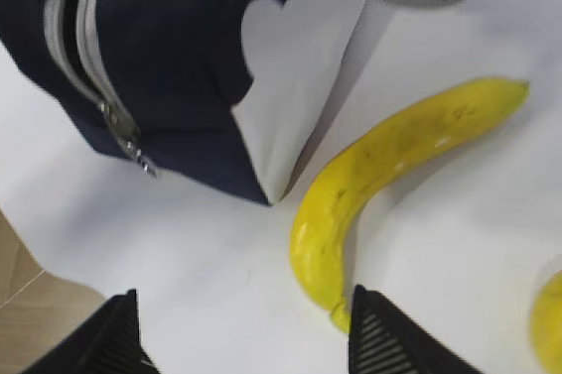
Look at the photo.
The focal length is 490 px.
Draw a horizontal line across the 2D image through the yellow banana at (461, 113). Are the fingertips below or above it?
below
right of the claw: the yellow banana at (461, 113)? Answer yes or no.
yes
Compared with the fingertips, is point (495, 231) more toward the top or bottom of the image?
top
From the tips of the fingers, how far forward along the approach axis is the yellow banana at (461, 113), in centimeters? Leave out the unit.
20.0
